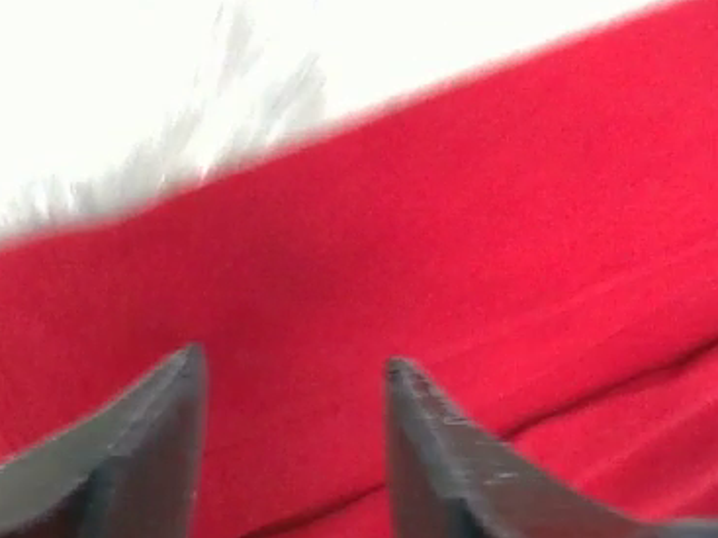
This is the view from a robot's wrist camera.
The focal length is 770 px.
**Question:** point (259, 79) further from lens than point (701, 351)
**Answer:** Nope

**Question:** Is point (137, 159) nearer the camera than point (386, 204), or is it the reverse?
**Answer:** point (137, 159)

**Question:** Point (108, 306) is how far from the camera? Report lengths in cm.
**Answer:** 23.3

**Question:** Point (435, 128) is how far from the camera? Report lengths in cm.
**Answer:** 27.7

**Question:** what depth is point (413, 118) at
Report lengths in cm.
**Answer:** 27.3

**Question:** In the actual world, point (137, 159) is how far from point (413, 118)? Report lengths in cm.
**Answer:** 9.8

